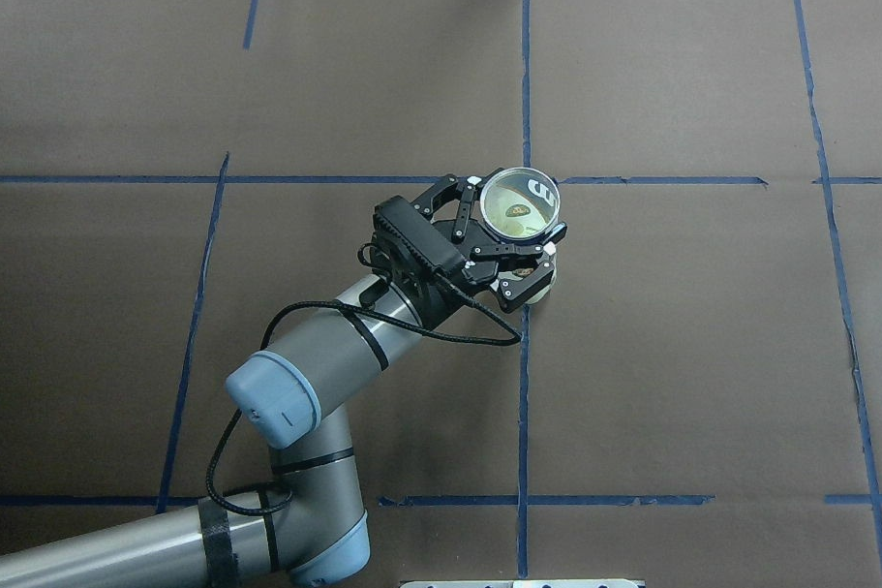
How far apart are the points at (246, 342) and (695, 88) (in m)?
0.677
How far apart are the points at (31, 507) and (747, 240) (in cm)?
88.5
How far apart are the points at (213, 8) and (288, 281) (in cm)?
44.8
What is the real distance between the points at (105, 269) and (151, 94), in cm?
25.7
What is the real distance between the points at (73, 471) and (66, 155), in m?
0.415
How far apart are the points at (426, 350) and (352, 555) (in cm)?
25.9
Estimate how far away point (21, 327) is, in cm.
82.0
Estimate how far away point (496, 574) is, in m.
0.728
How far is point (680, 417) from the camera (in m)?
0.790
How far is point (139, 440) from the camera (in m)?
0.773
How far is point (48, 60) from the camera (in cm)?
95.6
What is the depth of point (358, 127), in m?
0.926
